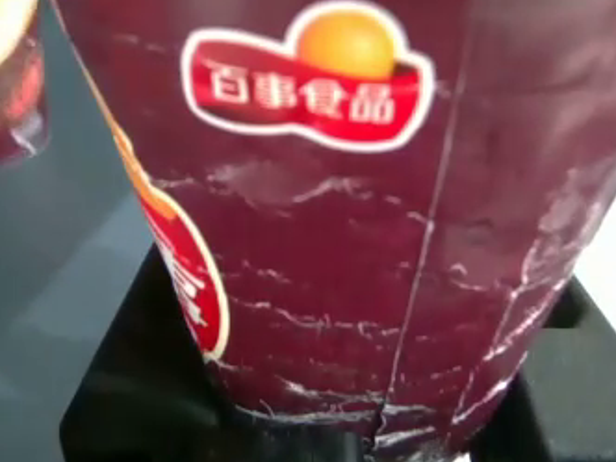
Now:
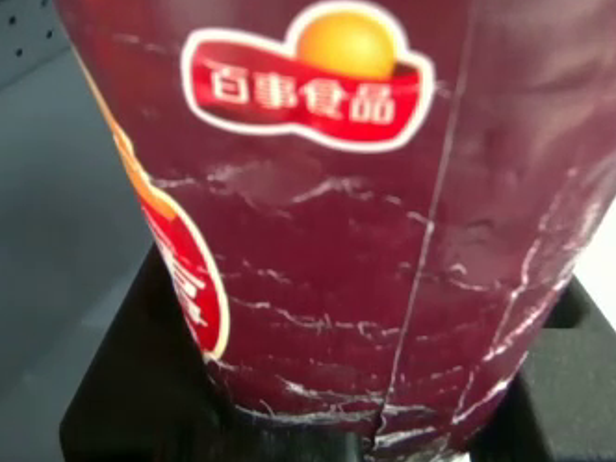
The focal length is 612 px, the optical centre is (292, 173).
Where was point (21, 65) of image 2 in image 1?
out of view
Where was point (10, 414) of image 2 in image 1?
out of view
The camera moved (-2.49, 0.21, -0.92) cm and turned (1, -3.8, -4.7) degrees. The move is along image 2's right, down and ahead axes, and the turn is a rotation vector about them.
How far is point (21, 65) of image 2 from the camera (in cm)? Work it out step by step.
In image 1: out of view, so can't triangulate
Depth ≈ 39.2 cm
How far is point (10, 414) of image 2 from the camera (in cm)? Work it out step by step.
In image 1: out of view, so can't triangulate
Depth ≈ 26.1 cm
